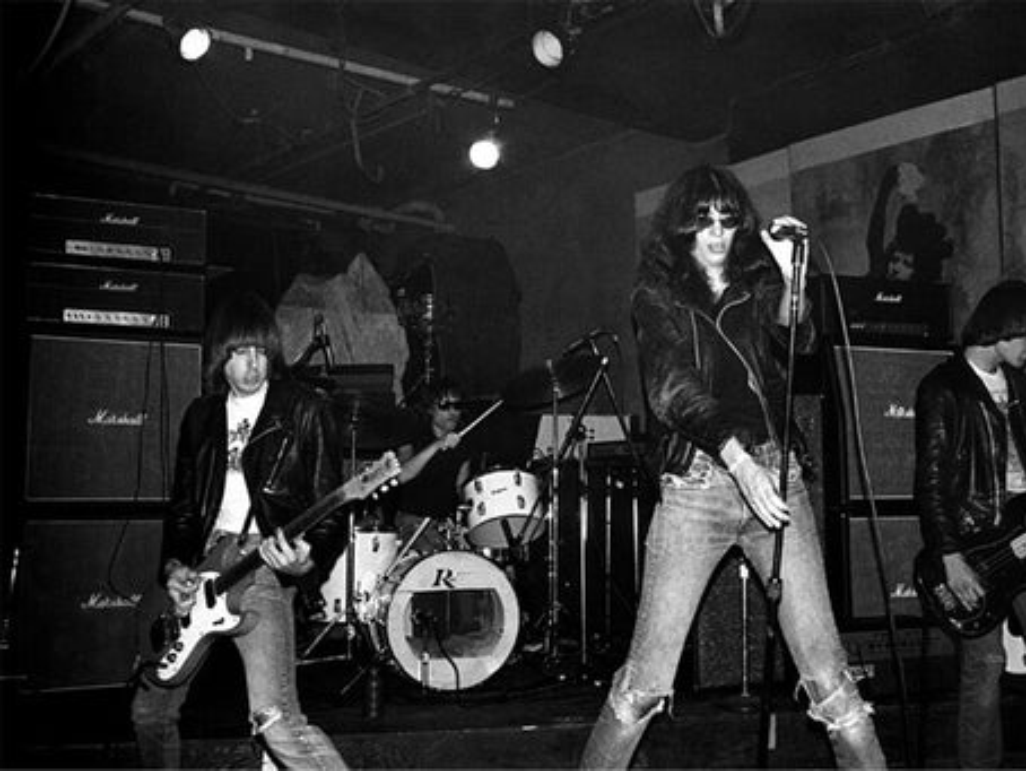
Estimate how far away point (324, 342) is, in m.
5.99
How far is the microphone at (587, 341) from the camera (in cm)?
505.9
